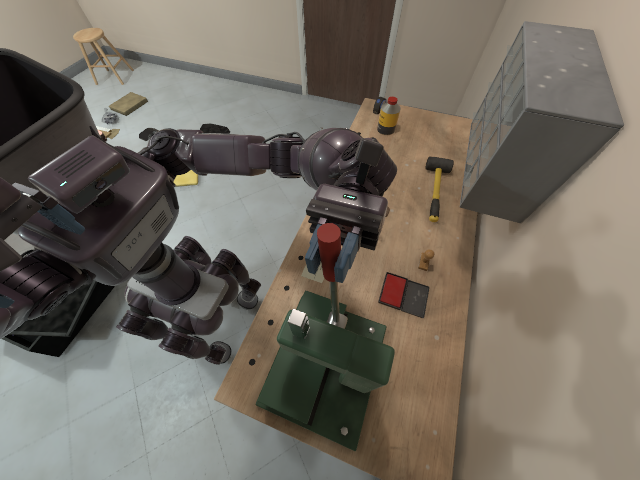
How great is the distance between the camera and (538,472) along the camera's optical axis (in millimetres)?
435

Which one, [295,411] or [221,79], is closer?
[295,411]

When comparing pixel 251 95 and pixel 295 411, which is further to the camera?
pixel 251 95

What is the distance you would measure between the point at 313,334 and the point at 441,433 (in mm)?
476

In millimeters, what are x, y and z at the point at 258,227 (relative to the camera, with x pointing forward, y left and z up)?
(2097, 472, 96)

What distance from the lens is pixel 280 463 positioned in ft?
4.43

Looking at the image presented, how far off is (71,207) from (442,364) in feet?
3.14

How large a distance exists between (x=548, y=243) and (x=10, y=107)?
127.9cm

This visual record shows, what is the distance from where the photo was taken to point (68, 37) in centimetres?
313.6

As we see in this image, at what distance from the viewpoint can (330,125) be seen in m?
2.74

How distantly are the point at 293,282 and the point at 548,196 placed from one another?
72.3cm

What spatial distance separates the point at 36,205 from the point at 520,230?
945 mm

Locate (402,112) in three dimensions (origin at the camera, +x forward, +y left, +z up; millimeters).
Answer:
(1395, -421, 651)

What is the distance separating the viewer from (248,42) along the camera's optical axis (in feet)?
9.15

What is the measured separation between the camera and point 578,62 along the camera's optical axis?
23.36 inches

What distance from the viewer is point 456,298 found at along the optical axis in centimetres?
87.5

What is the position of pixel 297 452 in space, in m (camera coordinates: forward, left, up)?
(1.372, 0.113, -1.068)

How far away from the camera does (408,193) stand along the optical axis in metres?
1.11

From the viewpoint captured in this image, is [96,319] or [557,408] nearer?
[557,408]

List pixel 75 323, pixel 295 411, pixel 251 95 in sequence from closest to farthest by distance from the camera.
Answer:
1. pixel 295 411
2. pixel 75 323
3. pixel 251 95

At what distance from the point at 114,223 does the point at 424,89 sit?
9.081ft

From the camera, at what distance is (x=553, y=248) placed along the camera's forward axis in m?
0.57

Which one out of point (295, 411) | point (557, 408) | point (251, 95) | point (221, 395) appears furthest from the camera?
point (251, 95)
